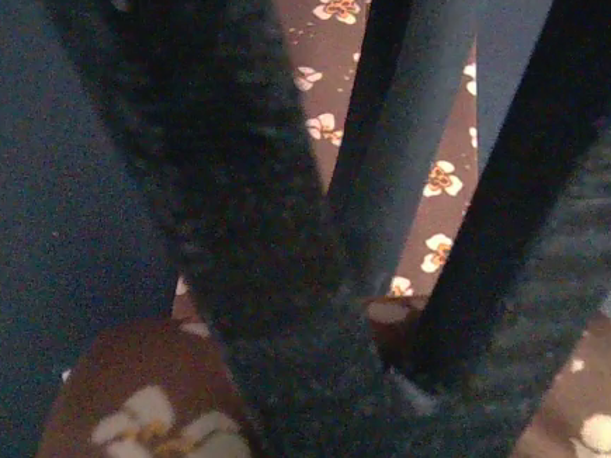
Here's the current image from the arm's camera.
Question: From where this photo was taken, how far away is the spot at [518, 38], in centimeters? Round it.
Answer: 15 centimeters from the camera.

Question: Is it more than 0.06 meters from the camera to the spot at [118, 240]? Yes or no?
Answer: yes

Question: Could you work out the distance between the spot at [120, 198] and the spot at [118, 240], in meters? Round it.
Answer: Around 0.01 meters.

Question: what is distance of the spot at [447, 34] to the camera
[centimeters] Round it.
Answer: The camera is 7 centimeters from the spot at [447, 34].

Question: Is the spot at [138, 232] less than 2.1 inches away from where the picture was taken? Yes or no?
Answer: no

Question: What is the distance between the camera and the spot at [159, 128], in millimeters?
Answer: 31 millimeters from the camera.

